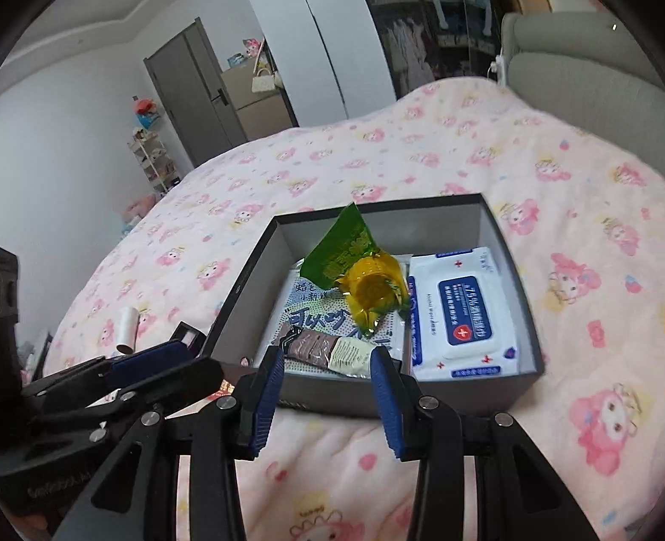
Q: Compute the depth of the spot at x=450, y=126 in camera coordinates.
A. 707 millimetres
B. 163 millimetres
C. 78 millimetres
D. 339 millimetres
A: A
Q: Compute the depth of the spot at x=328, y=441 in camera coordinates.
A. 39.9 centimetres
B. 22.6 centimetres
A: B
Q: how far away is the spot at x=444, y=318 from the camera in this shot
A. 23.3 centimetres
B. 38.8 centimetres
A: A
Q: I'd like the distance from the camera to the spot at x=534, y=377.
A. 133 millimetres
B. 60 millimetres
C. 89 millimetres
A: A
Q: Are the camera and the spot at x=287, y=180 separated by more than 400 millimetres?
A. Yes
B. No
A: A
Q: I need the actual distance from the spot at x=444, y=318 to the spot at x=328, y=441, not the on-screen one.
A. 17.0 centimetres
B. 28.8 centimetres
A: A
